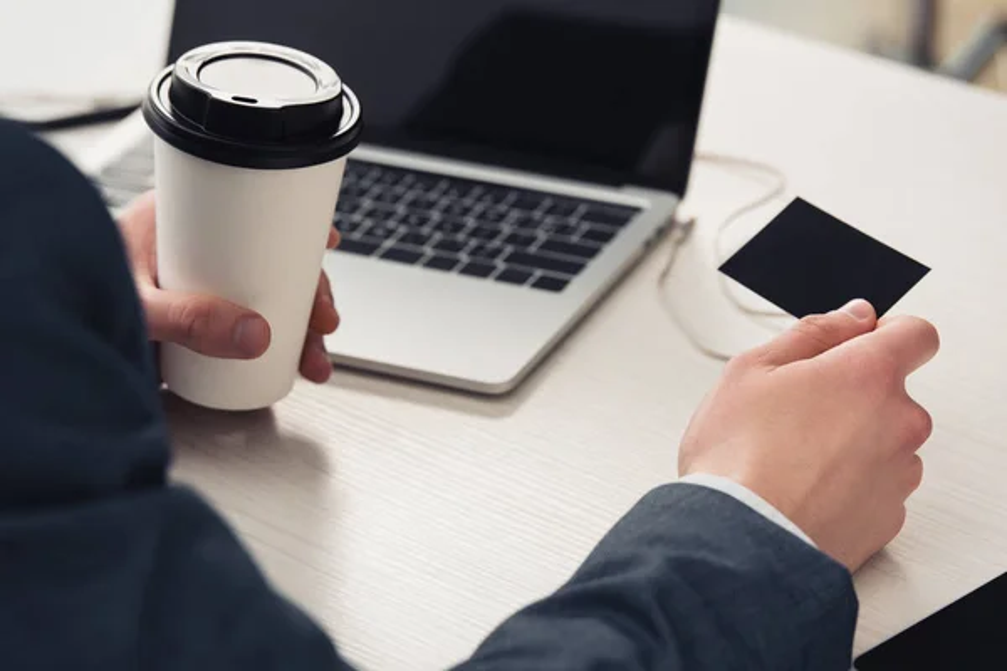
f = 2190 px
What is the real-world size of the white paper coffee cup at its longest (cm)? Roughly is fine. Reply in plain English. It measures roughly 15 centimeters.
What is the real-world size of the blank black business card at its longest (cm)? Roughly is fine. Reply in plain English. It measures roughly 9 centimeters.
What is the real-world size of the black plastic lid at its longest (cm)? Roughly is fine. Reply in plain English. It measures roughly 9 centimeters.
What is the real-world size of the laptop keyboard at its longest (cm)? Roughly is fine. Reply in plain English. It measures roughly 26 centimeters.
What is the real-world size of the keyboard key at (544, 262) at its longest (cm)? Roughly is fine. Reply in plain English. It measures roughly 4 centimeters.
